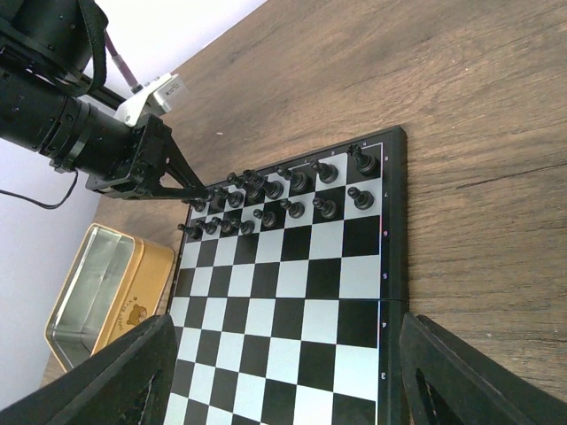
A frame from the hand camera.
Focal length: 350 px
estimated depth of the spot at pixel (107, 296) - 55.3cm
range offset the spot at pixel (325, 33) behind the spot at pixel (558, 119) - 19.7cm
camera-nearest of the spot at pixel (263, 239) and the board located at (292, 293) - the board located at (292, 293)
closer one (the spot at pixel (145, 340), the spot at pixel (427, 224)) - the spot at pixel (145, 340)
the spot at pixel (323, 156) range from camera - 32.3cm
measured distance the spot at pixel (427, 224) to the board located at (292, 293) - 12.0cm
